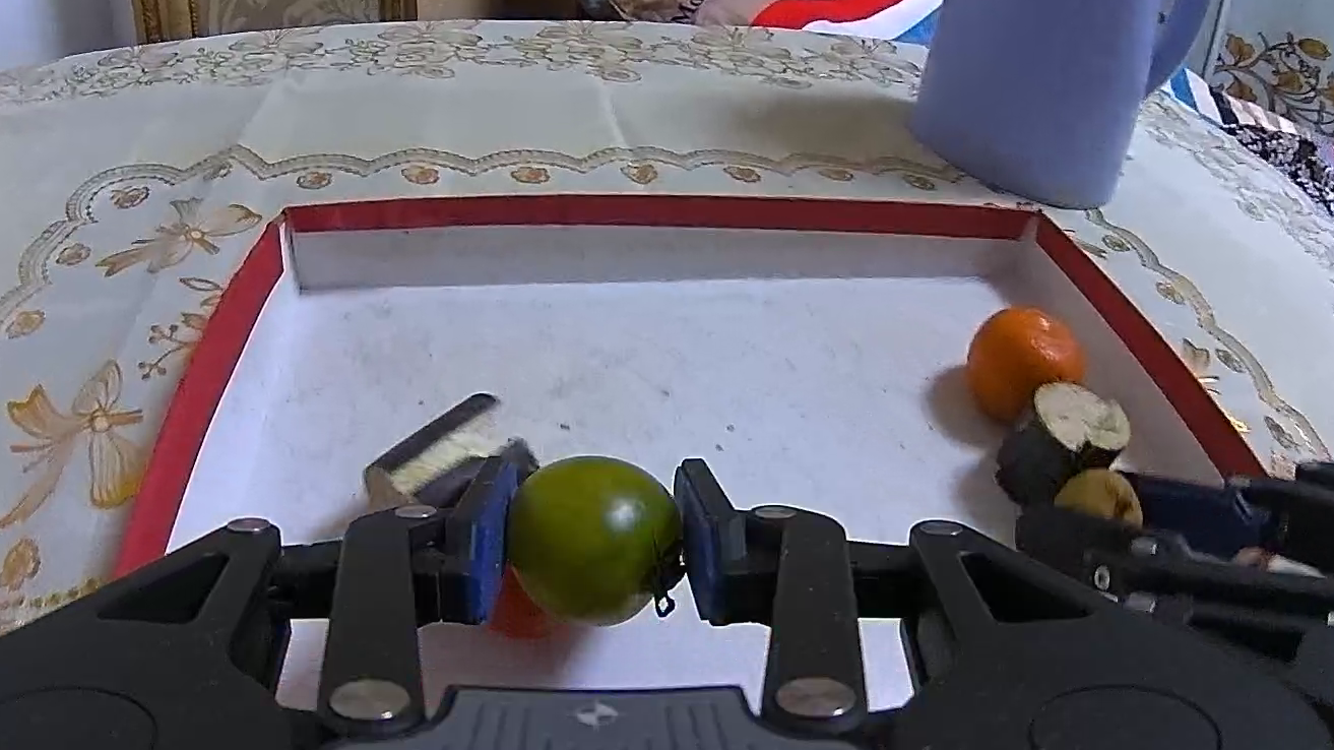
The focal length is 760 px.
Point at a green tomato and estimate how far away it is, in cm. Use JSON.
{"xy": [592, 527], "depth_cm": 12.7}
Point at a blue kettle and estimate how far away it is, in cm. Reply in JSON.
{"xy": [1050, 50], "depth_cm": 36.3}
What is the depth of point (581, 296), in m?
0.280
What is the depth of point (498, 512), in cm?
12.4
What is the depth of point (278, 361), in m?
0.238
